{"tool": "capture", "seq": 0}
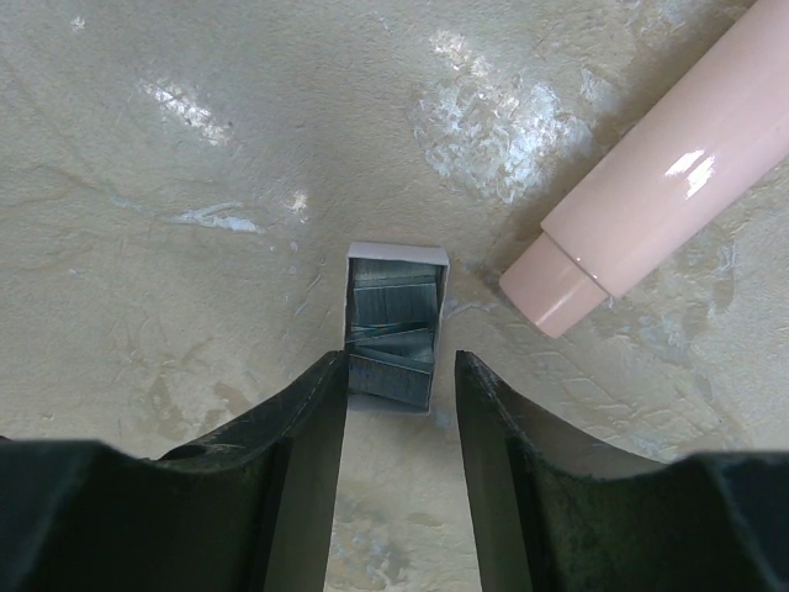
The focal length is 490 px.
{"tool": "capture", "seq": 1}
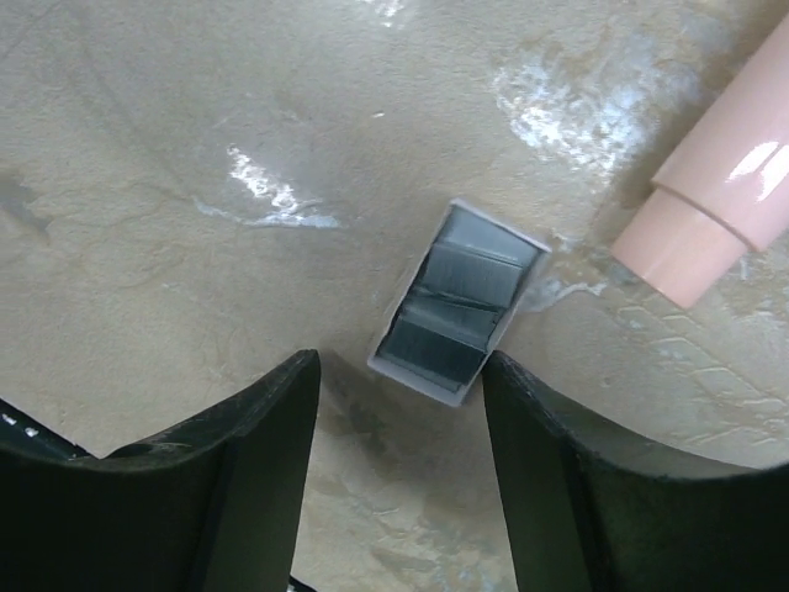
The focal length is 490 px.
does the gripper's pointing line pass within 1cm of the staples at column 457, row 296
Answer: No
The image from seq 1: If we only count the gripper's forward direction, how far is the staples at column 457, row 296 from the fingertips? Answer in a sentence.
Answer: The fingertips would draw level with the staples at column 457, row 296 after a forward move of 1.3cm.
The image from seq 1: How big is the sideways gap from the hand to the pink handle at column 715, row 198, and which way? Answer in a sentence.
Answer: Relative to the jaws, the side-to-side position of the pink handle at column 715, row 198 is 7.1cm right.
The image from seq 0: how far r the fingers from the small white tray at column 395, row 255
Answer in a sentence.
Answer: The small white tray at column 395, row 255 sits 3.2cm from the gripper's fingertips.
